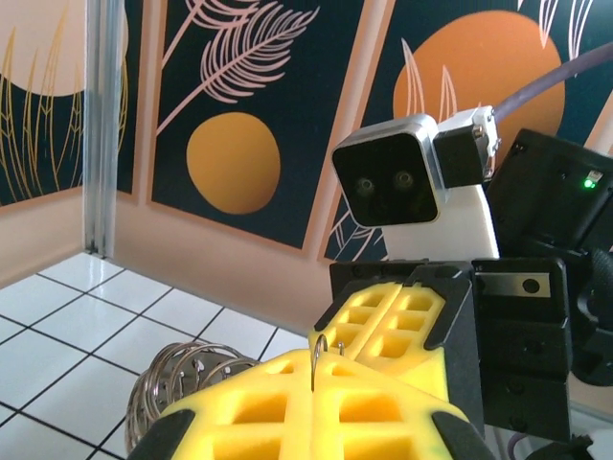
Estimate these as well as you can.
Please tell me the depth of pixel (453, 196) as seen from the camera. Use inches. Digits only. 6.4
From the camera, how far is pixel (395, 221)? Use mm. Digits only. 176
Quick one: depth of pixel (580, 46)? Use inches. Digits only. 19.2
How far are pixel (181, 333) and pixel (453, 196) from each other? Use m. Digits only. 0.510
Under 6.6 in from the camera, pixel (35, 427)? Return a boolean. False
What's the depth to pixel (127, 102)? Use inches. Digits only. 26.5
